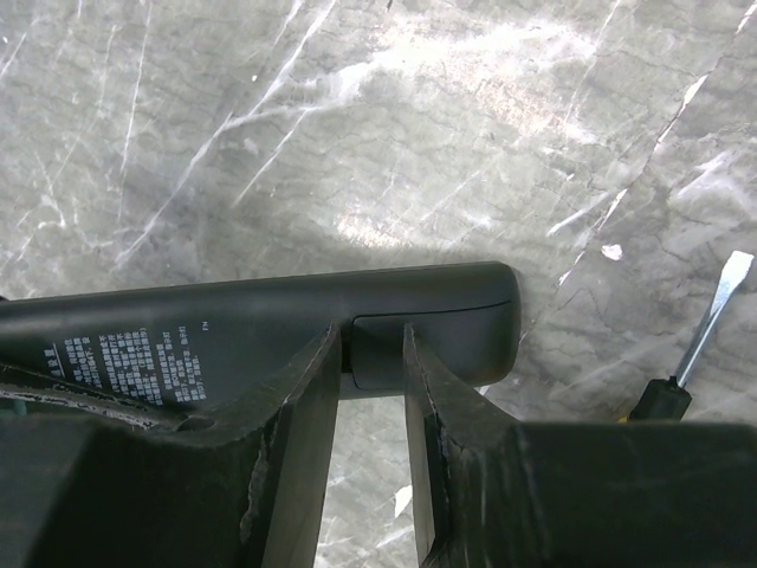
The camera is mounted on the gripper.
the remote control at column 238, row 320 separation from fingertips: 0.042 m
